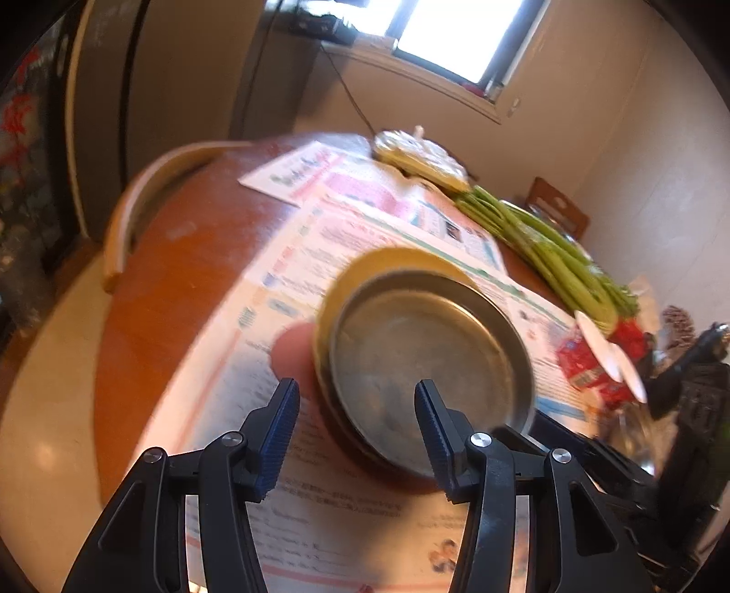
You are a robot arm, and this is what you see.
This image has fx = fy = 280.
Distance between the surface at (305, 185) and the round wooden table near (182, 255) please
(in m) Format: JSON -> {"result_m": 0.193}
Distance between the surface at (237, 321) and the surface at (594, 371) please
(in m) Format: JSON -> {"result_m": 0.356}
Distance between the surface at (238, 237) and the surface at (437, 361) please
(in m) Format: JSON -> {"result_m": 0.190}
Distance between the surface at (283, 137) and the surface at (545, 296) please
(in m) Format: JSON -> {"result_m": 0.546}
Depth-wise, which is further back, the round wooden table near (182, 255) or the surface at (283, 137)? Format: JSON -> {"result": "surface at (283, 137)"}
What's the camera depth reading for the surface at (237, 321), in m? Format: JSON -> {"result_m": 0.173}
